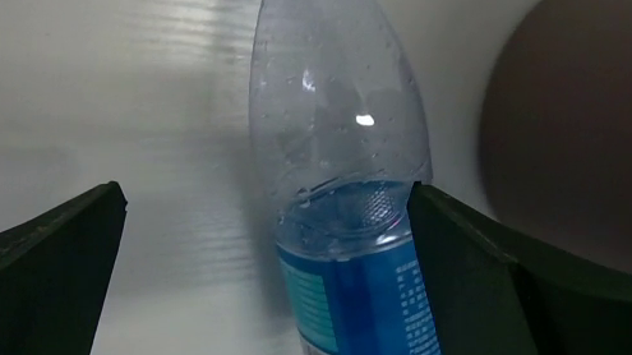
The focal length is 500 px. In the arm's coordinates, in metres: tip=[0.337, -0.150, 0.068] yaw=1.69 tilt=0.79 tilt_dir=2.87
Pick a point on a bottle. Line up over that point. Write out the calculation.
Bottle: at (340, 142)
Going straight down, the gripper lands at: (217, 158)
Error right in the picture ≈ 0.036 m
Error up in the picture ≈ 0.011 m
Picture right, in the arm's axes = (cos(yaw), sin(yaw)) = (cos(1.69), sin(1.69)) = (-0.119, 0.993)
Picture up, in the arm's axes = (-sin(yaw), cos(yaw)) = (-0.993, -0.119)
Move = error right × picture right + error up × picture up = 0.036 × (-0.119, 0.993) + 0.011 × (-0.993, -0.119) = (-0.015, 0.034) m
New position = tip + move = (0.337, -0.150) + (-0.015, 0.034) = (0.322, -0.116) m
Distance to move = √((-0.015)² + 0.034²) = 0.037 m
Lined up already (within 0.02 m)? 0.037 ≥ 0.02, so no
